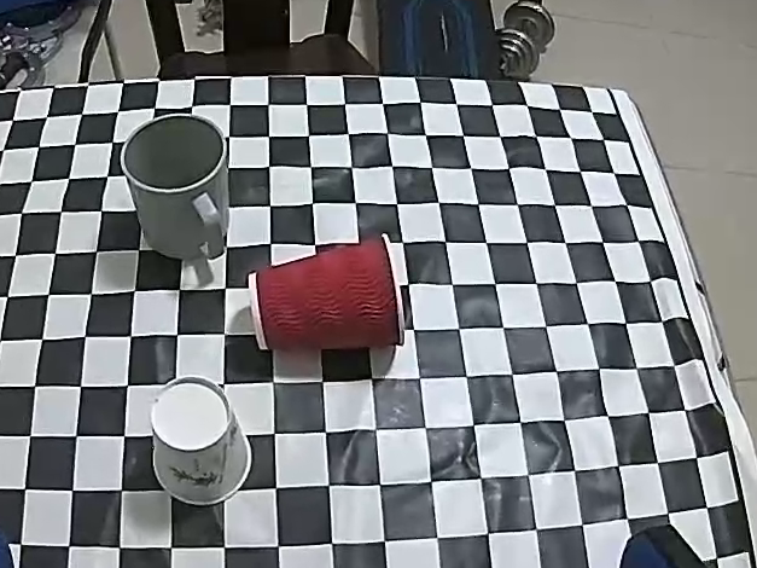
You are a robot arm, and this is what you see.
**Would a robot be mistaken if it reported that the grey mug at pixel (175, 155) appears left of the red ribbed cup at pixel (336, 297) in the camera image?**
No

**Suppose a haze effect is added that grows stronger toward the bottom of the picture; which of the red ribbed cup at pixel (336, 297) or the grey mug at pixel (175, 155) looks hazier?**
The red ribbed cup

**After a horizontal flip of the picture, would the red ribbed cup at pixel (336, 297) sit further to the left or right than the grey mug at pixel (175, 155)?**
Left

